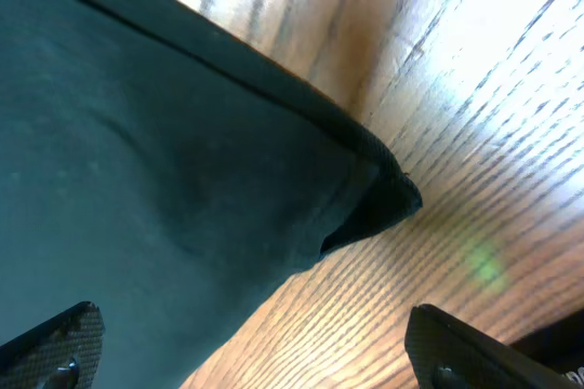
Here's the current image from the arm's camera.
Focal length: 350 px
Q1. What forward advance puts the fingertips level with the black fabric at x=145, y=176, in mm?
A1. 40 mm along the approach axis.

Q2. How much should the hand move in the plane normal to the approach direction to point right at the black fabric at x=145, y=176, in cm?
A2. Move the gripper 3.8 cm left and 2.6 cm up.

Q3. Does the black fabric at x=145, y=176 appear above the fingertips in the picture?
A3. Yes.

